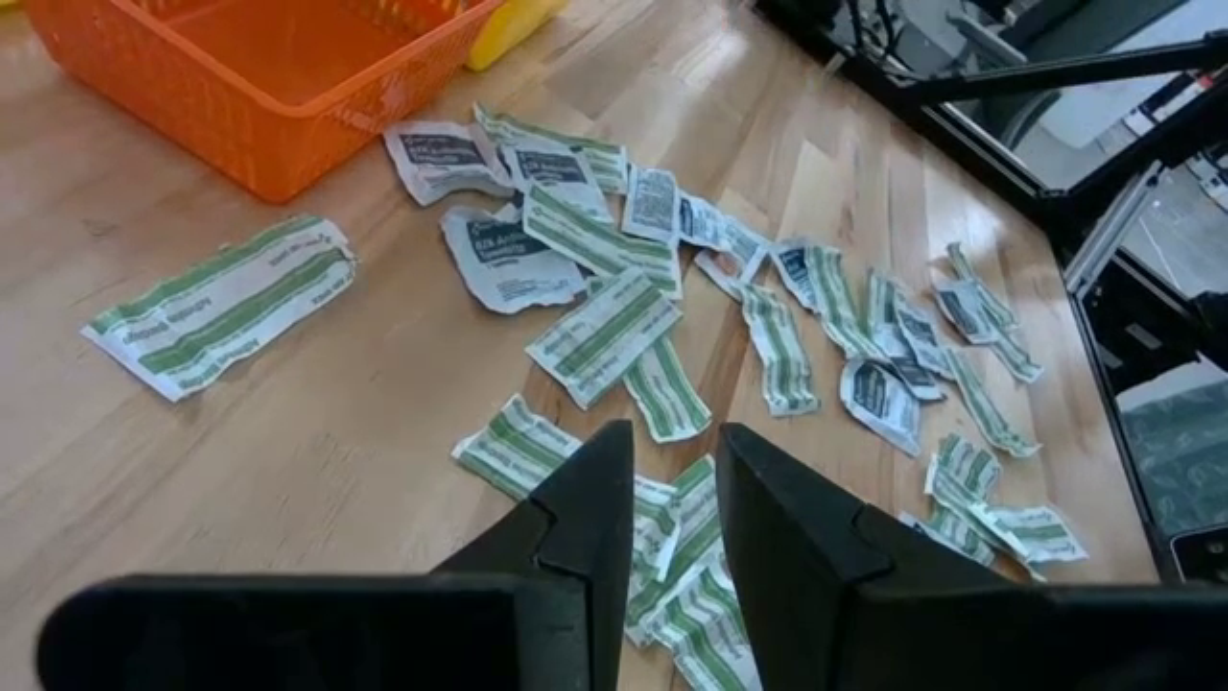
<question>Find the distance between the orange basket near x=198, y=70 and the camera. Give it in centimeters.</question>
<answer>approx. 18.3 centimeters</answer>
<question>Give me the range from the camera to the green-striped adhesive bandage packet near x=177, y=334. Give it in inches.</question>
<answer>approx. 7.6 inches</answer>
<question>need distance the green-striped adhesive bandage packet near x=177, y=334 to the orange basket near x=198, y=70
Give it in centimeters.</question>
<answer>approx. 8.0 centimeters</answer>
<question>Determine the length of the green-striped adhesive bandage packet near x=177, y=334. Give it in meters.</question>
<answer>approx. 0.081 meters</answer>
